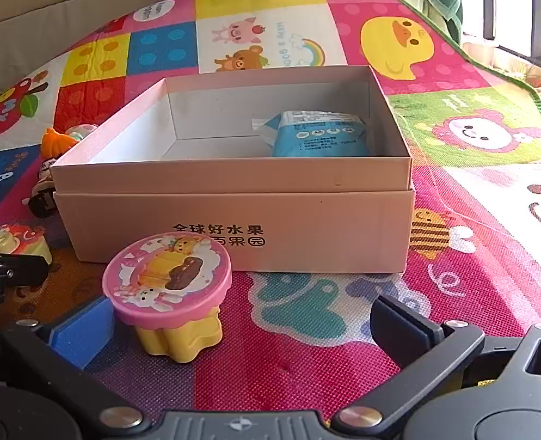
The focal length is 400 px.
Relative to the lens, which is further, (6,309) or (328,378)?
(6,309)

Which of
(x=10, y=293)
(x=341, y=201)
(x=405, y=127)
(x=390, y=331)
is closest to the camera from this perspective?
(x=390, y=331)

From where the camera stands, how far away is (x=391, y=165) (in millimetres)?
182

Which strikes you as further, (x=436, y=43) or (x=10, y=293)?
(x=436, y=43)

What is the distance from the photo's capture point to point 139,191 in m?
0.206

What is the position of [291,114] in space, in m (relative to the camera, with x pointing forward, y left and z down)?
(0.304, -0.017, -0.081)

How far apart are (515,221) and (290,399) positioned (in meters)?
0.202

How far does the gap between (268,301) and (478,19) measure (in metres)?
3.512

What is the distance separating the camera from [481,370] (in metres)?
0.082

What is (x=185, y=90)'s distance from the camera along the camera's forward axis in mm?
369

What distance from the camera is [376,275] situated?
0.711 feet

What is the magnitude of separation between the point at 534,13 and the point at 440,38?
2372 millimetres

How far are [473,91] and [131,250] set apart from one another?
1.610ft

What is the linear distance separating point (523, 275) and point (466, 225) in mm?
57

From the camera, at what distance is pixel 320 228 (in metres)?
0.202

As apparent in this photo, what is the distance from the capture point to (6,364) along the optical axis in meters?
0.072

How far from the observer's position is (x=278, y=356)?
17.8 centimetres

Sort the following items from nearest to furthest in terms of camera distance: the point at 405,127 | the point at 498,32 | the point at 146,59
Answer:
the point at 405,127 → the point at 146,59 → the point at 498,32

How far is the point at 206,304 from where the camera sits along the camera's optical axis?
0.152 meters

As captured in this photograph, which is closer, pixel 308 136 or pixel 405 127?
pixel 308 136

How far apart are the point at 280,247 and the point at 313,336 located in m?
0.051

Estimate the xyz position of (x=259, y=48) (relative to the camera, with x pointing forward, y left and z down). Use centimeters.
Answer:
(52.3, 1.2, -23.4)

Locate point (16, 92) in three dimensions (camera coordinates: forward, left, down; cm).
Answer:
(49.7, 37.6, -18.8)
